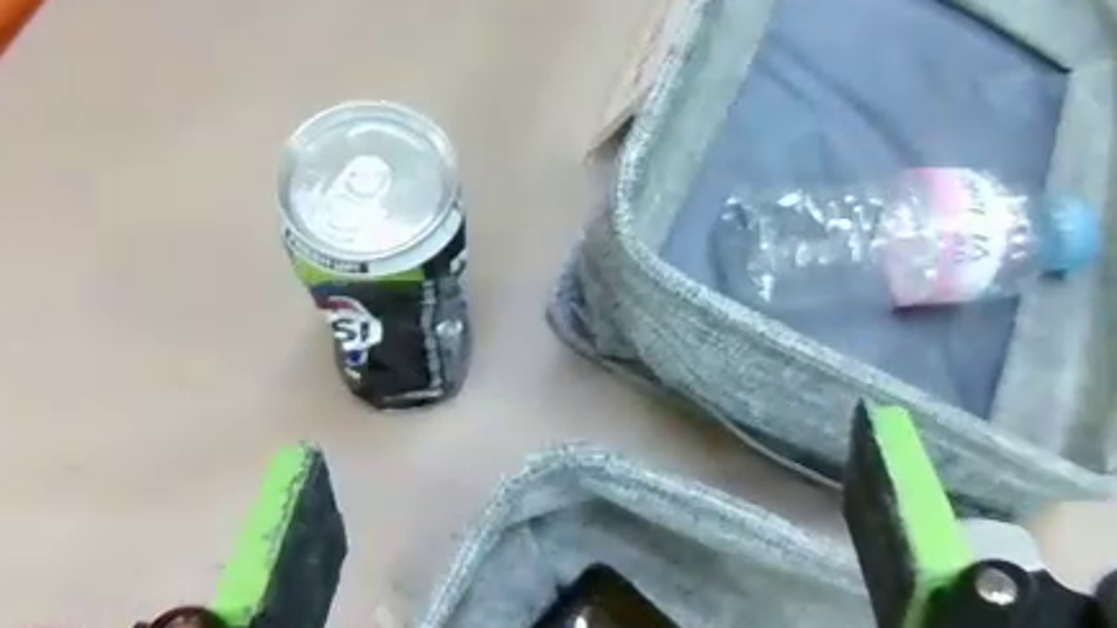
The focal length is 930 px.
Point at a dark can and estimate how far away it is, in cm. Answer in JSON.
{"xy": [374, 220], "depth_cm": 26.5}
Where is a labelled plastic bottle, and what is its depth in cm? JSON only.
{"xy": [927, 238], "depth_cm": 32.2}
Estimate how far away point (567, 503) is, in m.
0.310
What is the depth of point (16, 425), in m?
0.377
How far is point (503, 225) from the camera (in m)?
0.398
